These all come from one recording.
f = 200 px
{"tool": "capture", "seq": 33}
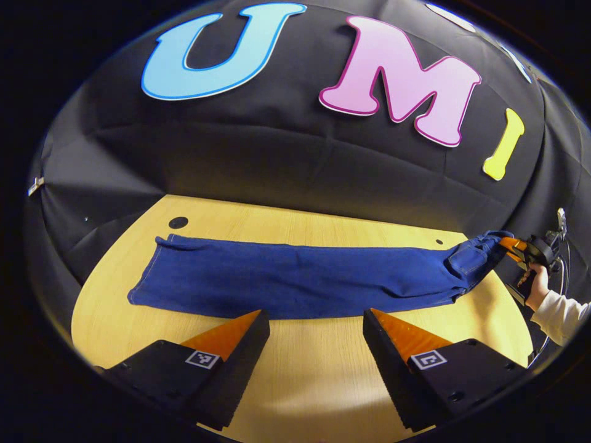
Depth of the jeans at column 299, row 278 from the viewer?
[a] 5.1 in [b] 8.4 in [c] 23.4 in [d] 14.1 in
d
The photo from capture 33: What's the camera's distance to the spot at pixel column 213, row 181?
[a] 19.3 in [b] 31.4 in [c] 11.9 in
a
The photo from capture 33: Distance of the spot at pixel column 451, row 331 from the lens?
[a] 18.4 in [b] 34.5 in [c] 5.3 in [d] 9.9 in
d
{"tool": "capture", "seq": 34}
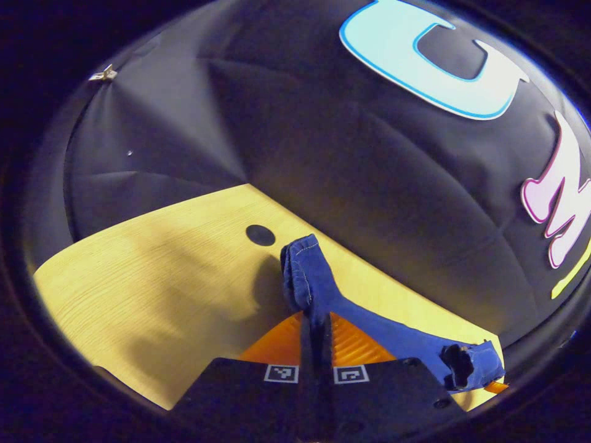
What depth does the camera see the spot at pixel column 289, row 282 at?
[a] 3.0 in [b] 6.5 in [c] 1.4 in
b
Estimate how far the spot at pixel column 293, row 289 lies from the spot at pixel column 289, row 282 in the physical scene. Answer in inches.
0.4 in
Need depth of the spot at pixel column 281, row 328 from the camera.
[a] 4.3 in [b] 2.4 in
a
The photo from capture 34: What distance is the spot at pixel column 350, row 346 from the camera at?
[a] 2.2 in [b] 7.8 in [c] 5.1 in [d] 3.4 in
d
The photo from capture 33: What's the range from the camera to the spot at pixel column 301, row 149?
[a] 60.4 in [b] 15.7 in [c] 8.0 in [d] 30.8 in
b
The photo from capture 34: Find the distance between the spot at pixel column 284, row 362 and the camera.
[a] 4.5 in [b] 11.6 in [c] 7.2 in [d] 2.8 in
d
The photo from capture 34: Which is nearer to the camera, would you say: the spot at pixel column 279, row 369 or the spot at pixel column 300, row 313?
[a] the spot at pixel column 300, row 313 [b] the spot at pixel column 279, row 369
b
